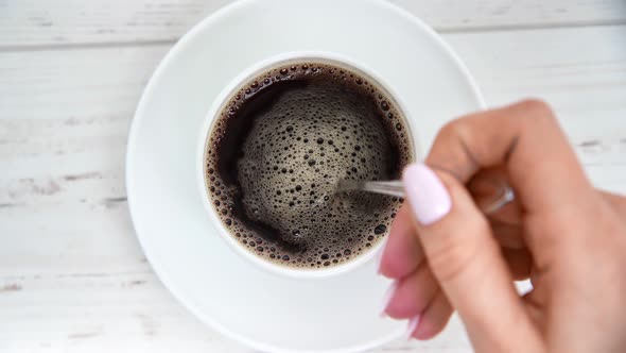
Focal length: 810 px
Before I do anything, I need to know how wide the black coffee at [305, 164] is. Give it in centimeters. 8.0 centimeters
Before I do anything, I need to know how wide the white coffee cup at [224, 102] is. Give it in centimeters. 8.3 centimeters
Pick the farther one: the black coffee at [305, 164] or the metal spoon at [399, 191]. the black coffee
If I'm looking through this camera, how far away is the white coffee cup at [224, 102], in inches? 12.0 inches
